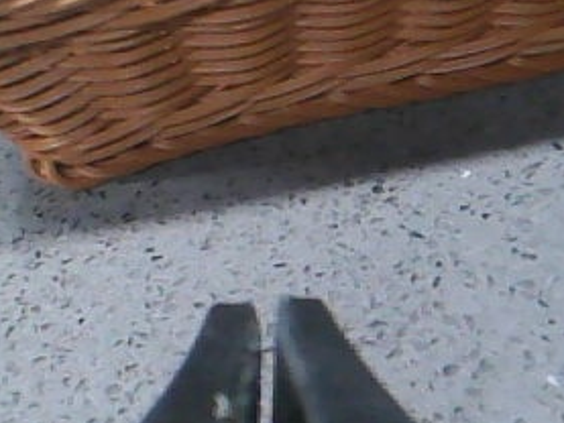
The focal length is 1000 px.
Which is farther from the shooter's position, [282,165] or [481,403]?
[282,165]

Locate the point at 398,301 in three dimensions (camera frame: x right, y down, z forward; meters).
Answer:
(0.021, 0.016, 0.181)

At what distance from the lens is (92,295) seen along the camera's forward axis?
0.20 meters

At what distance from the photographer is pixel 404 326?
176mm

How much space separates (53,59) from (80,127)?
2.6cm

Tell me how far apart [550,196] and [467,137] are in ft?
0.08

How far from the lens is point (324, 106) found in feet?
0.72

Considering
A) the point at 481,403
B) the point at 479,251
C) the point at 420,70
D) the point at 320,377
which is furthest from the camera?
the point at 420,70

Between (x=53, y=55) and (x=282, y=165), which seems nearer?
(x=53, y=55)

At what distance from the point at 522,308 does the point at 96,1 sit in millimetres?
91

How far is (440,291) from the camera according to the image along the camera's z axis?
18.1cm

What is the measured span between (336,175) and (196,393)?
12.5 centimetres

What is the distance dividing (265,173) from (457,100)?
0.05 meters

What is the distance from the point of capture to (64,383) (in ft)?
0.59

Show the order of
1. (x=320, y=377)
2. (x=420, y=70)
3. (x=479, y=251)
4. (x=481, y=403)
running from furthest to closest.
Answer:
(x=420, y=70), (x=479, y=251), (x=481, y=403), (x=320, y=377)

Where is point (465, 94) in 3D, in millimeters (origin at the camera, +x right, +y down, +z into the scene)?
(41, -26, 224)

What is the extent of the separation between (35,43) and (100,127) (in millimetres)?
33

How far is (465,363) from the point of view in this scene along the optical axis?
0.551ft

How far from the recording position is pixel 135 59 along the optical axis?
0.20m

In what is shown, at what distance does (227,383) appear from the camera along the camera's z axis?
0.298ft

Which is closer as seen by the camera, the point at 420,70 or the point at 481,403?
the point at 481,403

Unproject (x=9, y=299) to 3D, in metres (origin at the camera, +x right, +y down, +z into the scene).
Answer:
(-0.054, 0.017, 0.199)

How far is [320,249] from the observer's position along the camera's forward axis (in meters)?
0.19
